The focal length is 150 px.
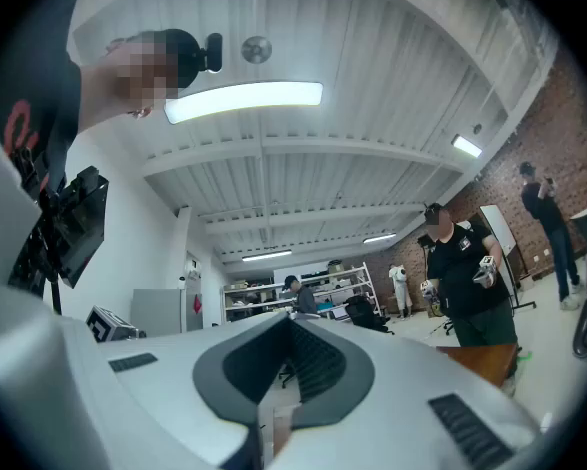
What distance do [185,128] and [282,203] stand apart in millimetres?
1864

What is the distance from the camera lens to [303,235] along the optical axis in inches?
159.44

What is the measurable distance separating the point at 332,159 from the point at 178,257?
2604 mm

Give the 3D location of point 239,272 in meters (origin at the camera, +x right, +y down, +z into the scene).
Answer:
(-1.677, 1.167, 4.451)

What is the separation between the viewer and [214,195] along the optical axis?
2179mm

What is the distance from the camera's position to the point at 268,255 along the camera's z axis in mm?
3577

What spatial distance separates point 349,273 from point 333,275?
527 millimetres

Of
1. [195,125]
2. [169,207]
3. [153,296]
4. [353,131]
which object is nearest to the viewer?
[153,296]

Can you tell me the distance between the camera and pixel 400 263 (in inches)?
183.73

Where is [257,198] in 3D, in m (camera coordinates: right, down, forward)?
(-0.602, -0.616, 2.459)

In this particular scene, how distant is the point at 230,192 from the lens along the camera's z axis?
2206 mm

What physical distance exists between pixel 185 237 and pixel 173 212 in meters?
0.551

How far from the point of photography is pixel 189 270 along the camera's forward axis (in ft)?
6.151

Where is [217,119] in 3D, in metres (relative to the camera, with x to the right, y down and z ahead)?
(-0.780, -1.213, 1.250)

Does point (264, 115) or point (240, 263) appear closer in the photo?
point (264, 115)

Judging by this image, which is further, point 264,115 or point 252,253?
point 252,253

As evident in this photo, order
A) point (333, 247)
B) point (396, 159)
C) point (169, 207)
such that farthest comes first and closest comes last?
point (333, 247)
point (396, 159)
point (169, 207)

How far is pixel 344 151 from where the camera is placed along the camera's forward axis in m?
1.714

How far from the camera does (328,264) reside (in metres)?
4.339

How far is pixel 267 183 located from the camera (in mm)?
2228

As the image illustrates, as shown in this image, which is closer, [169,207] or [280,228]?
[169,207]

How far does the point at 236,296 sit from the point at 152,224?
3.088 m

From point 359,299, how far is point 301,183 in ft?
8.670
